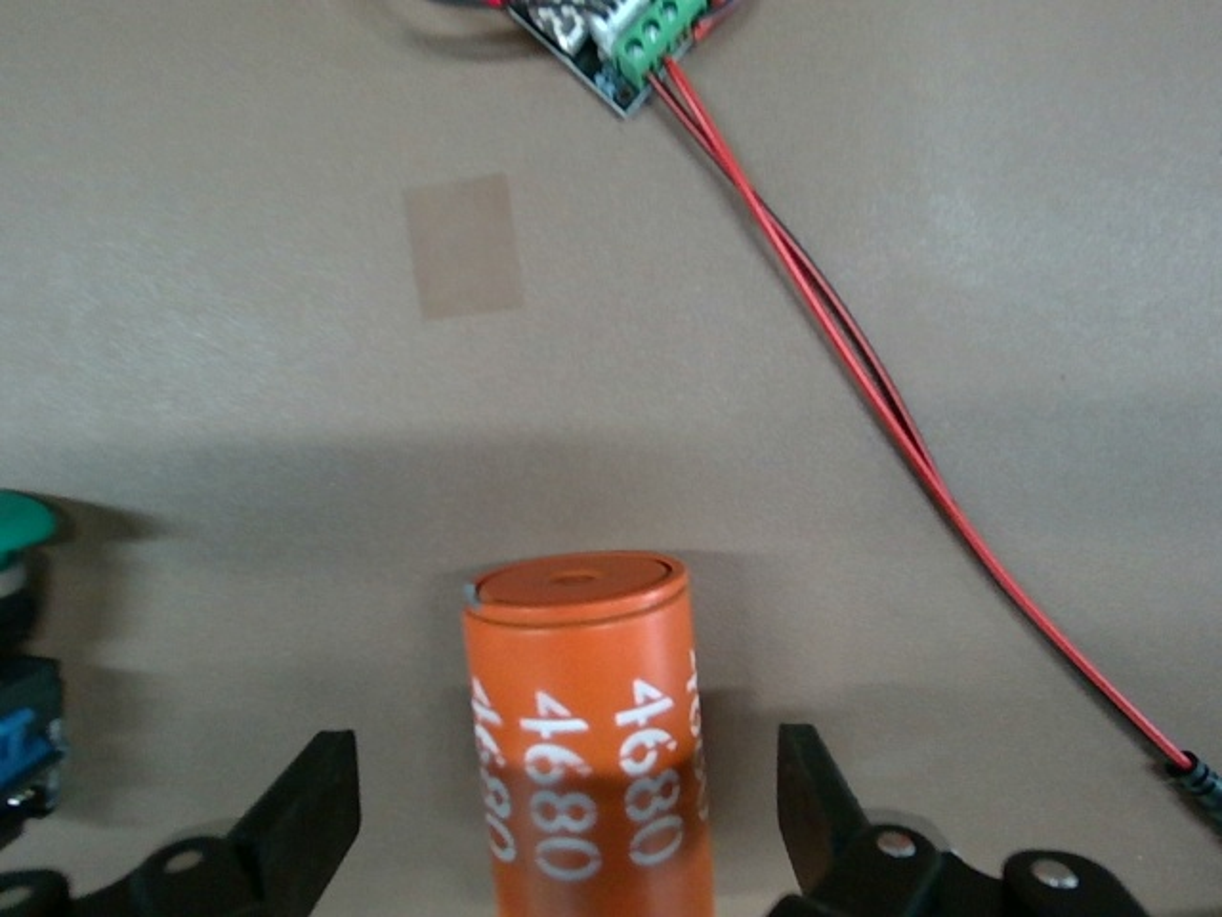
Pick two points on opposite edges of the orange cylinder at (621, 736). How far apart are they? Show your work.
Actual size ≈ 4.3 cm
Edges: (477, 749), (702, 729)
Size in pixels = sqrt((702 - 477)^2 + (749 - 729)^2) = 226 px
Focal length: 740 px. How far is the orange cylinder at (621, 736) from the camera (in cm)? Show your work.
Depth = focal length * actual size / size in pixels = 740 * 4.3 / 226 = 14.1 cm
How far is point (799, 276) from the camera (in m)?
0.16
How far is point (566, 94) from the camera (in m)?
0.16
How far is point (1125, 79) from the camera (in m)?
0.16
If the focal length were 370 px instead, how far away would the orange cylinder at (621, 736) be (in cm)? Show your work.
Depth = focal length * actual size / size in pixels = 370 * 4.3 / 226 = 7.0 cm
